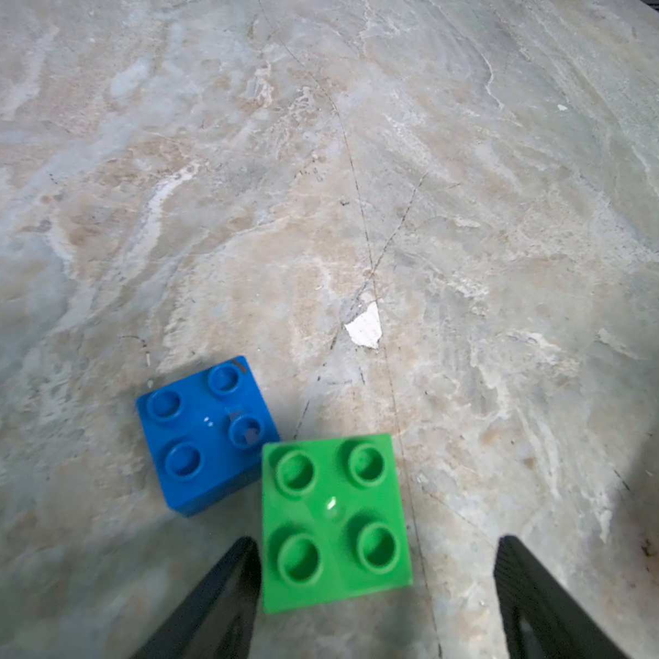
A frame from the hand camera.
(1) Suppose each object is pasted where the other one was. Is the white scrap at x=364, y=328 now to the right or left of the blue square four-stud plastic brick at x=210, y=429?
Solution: Left.
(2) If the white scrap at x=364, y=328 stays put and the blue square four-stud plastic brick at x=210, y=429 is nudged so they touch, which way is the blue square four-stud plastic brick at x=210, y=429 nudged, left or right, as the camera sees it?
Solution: Right.
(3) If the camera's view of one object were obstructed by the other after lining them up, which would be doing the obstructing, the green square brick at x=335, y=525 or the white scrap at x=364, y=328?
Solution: The green square brick.
